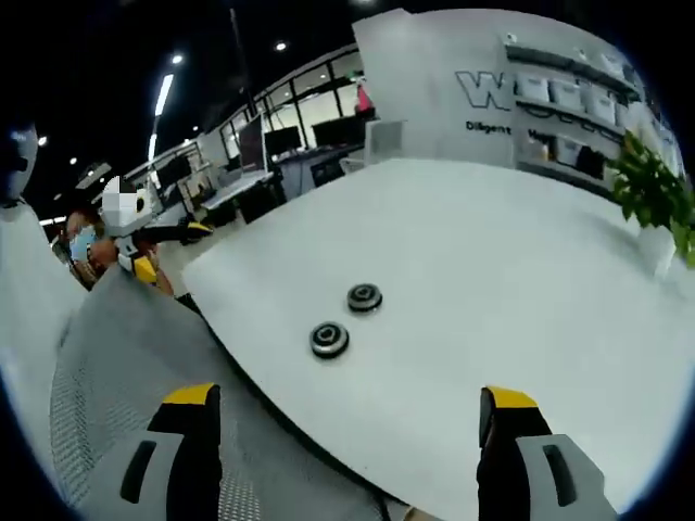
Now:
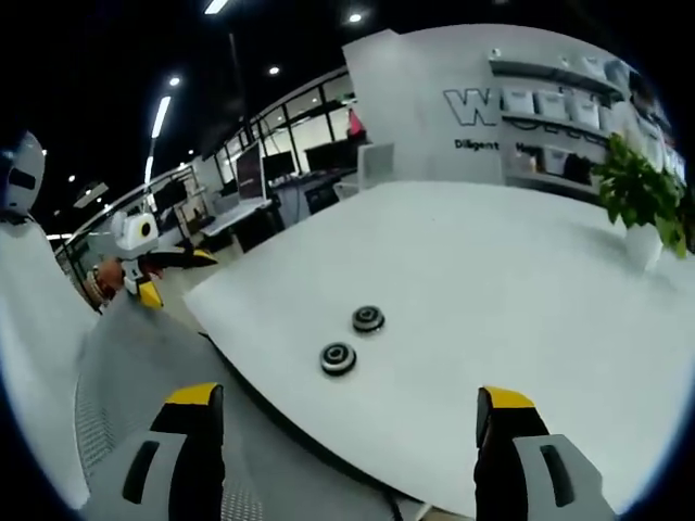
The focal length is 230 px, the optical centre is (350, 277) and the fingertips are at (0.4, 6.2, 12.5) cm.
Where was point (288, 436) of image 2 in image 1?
[275, 424]
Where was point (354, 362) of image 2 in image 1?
[347, 345]
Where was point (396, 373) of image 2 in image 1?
[392, 359]
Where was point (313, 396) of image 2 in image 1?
[302, 381]
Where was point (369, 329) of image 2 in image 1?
[365, 308]
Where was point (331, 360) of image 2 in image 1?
[322, 342]
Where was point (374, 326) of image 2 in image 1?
[370, 305]
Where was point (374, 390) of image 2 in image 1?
[366, 376]
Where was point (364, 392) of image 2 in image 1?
[356, 378]
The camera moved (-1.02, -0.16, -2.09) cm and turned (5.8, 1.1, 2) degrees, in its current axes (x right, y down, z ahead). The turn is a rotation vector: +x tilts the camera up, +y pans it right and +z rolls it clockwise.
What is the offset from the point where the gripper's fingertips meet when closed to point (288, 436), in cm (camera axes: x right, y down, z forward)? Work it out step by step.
Same point in image 1: (275, 424)
Lens distortion: too large to triangulate
Depth by eye ≈ 19.6 cm
Right of the camera ≈ -6.6 cm
Down from the camera ≈ 17.0 cm
Offset = (right, down, depth) - fingertips = (-6.6, 17.0, 19.6) - (0.4, 6.2, 12.5) = (-7.0, 10.8, 7.1) cm
Between the fingers? no
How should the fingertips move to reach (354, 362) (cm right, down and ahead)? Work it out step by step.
Same point in image 1: (347, 345)
Lens distortion: small
With the camera's turn undone = (347, 345) rotated by (-5.8, -1.1, -2) degrees = (345, 371)
Parallax in x = 345 - 354 = -9 px, too small to triangulate
Depth by eye ≈ 25.8 cm
Right of the camera ≈ 0.5 cm
Down from the camera ≈ 10.1 cm
Offset = (right, down, depth) - fingertips = (0.5, 10.1, 25.8) - (0.4, 6.2, 12.5) = (0.1, 3.9, 13.3) cm
Between the fingers? no
